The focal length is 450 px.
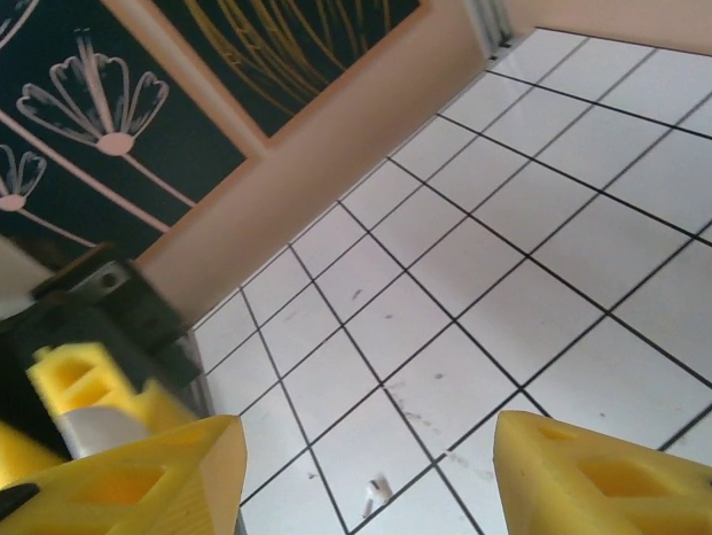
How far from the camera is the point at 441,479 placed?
0.383 meters

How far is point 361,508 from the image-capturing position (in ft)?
1.329

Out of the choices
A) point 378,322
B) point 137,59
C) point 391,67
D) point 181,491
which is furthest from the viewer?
point 391,67

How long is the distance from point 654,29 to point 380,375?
51.3 centimetres

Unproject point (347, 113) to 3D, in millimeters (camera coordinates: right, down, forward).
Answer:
(-12, -243, 714)

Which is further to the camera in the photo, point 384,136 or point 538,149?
point 384,136

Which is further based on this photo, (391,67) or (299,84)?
(391,67)

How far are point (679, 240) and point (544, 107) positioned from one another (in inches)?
10.29

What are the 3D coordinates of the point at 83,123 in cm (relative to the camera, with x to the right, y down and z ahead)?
(-34.4, -18.1, 56.9)

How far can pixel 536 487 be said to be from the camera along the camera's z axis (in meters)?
0.071

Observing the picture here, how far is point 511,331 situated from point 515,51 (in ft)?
1.542

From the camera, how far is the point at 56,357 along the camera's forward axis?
0.454ft

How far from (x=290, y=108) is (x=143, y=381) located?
605mm

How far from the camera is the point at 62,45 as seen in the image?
0.522 m

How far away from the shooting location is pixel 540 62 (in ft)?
2.071

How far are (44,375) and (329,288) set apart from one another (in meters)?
0.460

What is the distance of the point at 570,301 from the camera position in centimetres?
41.4

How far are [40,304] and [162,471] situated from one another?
11.8cm

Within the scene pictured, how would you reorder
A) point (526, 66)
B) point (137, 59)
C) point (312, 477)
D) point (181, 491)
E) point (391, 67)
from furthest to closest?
point (391, 67) → point (526, 66) → point (137, 59) → point (312, 477) → point (181, 491)

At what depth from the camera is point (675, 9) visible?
1.607 feet

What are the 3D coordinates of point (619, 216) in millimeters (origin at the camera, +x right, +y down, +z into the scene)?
(257, -50, 436)

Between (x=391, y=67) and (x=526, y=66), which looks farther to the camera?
(x=391, y=67)

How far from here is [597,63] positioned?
571mm
